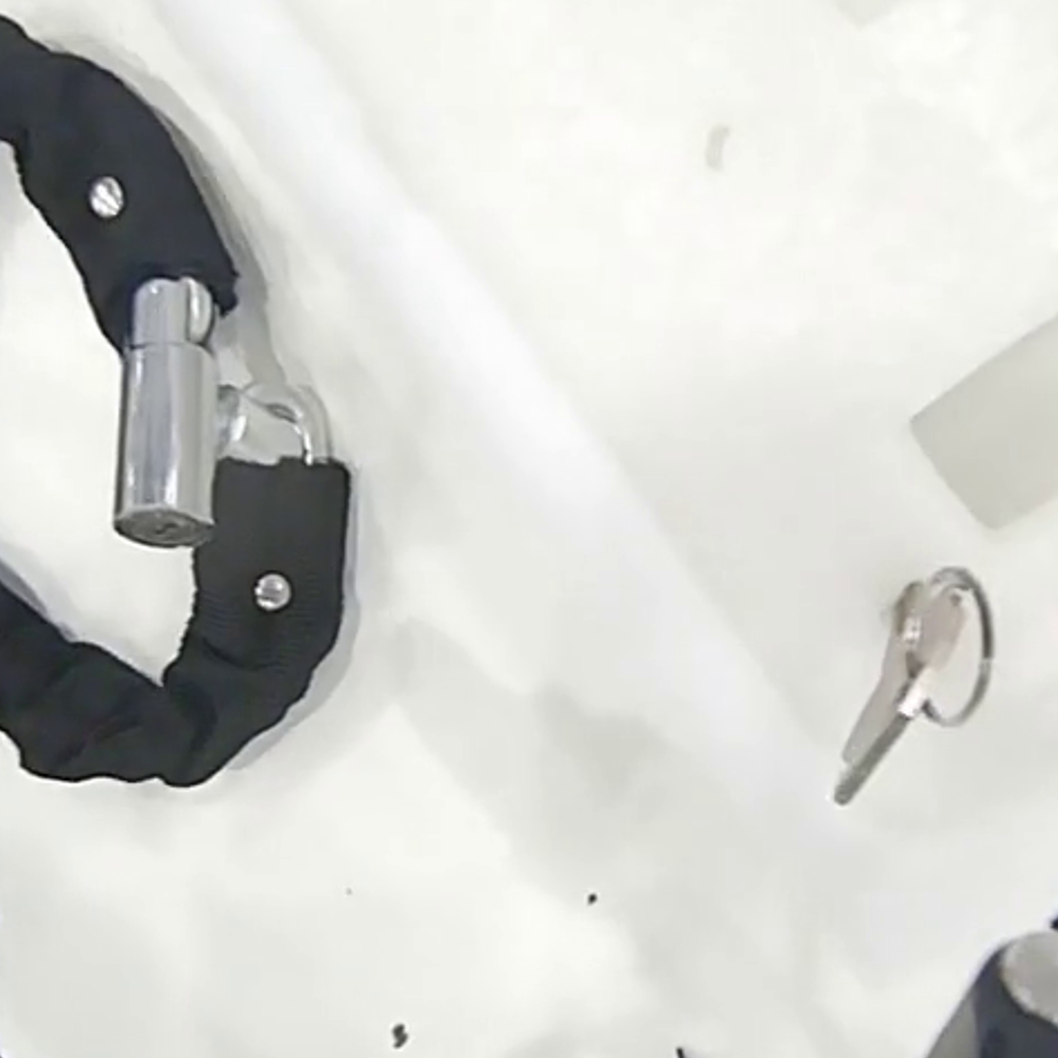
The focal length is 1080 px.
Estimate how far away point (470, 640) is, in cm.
23.3
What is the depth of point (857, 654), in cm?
16.9
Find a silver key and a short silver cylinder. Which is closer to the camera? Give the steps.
Silver key: pixel (931, 611), depth ≈ 16.1 cm
Short silver cylinder: pixel (164, 372), depth ≈ 20.1 cm
Depths: 16.1 < 20.1
Answer: silver key
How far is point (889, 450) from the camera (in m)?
0.16
